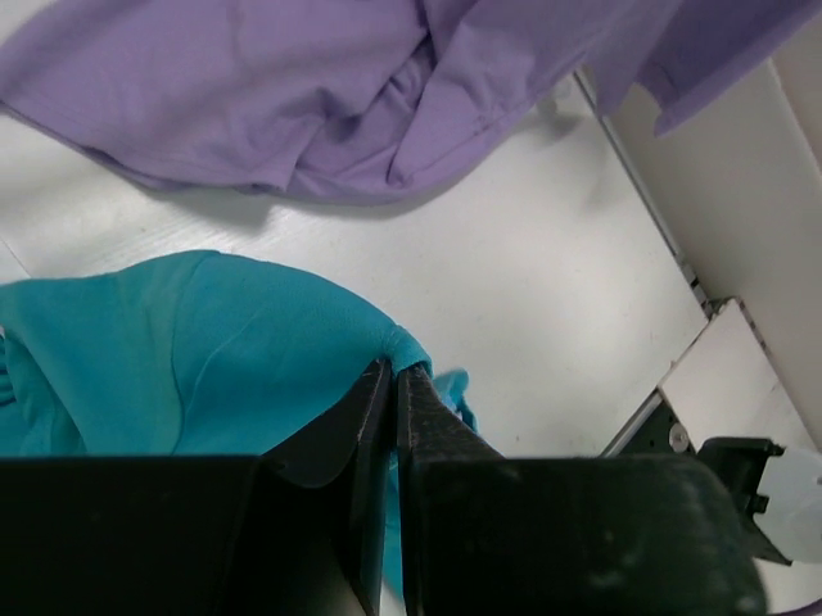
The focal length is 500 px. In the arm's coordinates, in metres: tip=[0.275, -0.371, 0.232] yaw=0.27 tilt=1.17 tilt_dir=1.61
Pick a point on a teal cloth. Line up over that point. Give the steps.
Teal cloth: pixel (132, 368)
Where the gripper would land: (257, 404)
Gap right in the image ~ -0.074 m
Gap up in the image ~ 0.012 m
Image right, in the arm's axes = (cos(yaw), sin(yaw)) = (cos(0.27), sin(0.27)) = (0.964, 0.267)
Image up, in the arm's axes = (-sin(yaw), cos(yaw)) = (-0.267, 0.964)
Move = gap right * image right + gap up * image up = -0.074 * (0.964, 0.267) + 0.012 * (-0.267, 0.964) = (-0.075, -0.008) m
Target = tip + move = (0.275, -0.371) + (-0.075, -0.008) = (0.200, -0.379) m
Distance to move = sqrt((-0.075)**2 + (-0.008)**2) = 0.075 m
Lined up to begin with (within 0.02 m)? 0.075 >= 0.02, so no
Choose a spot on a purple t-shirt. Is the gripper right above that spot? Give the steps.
Purple t-shirt: pixel (369, 102)
Where the gripper would land: (257, 404)
Gap right in the image ~ 0.064 m
Gap up in the image ~ 0.230 m
Image right, in the arm's axes = (cos(yaw), sin(yaw)) = (cos(0.27), sin(0.27)) = (0.964, 0.267)
Image up, in the arm's axes = (-sin(yaw), cos(yaw)) = (-0.267, 0.964)
Move = gap right * image right + gap up * image up = 0.064 * (0.964, 0.267) + 0.230 * (-0.267, 0.964) = (0.000, 0.239) m
Target = tip + move = (0.275, -0.371) + (0.000, 0.239) = (0.275, -0.132) m
Distance to move = sqrt(0.000**2 + 0.239**2) = 0.239 m
Lined up (within 0.02 m)? 0.239 >= 0.02, so no
